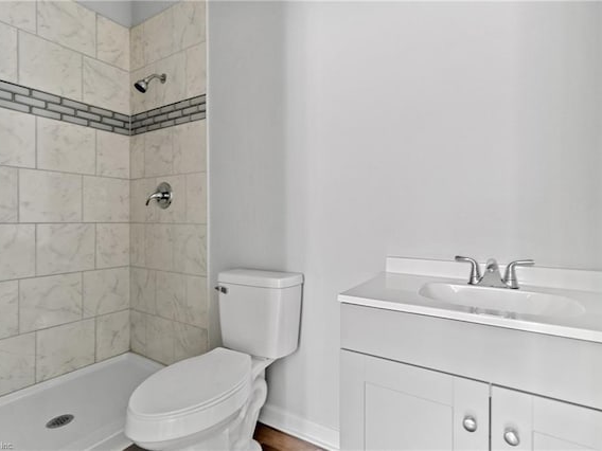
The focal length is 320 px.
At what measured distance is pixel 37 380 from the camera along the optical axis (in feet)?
5.82

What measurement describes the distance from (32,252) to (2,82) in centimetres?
86

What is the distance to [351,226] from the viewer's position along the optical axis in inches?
52.1

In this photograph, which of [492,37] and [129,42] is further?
[129,42]

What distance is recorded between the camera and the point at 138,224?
7.10ft

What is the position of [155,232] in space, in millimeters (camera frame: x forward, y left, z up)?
(2056, 904, -43)

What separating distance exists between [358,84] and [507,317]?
101cm

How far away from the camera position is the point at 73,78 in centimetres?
191

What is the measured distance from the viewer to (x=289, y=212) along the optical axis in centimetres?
150

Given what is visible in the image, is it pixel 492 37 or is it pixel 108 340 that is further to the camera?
pixel 108 340

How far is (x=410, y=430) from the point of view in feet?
2.59

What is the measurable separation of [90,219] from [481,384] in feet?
7.05

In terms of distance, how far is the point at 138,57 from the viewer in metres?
2.15

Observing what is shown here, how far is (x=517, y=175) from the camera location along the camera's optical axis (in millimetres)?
1016

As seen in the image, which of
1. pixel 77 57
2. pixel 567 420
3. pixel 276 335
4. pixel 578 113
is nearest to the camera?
pixel 567 420

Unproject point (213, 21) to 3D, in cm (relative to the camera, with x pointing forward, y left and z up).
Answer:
(177, 47, 111)

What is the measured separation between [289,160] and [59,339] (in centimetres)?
164

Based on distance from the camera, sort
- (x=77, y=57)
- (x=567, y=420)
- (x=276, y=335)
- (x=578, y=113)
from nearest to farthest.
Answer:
1. (x=567, y=420)
2. (x=578, y=113)
3. (x=276, y=335)
4. (x=77, y=57)

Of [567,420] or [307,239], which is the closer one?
[567,420]

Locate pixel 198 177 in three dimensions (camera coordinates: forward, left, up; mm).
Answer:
(1845, 572, 271)

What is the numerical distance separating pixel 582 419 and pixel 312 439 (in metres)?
1.11

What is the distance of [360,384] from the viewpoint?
0.87 meters

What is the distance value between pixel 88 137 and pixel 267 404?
183cm
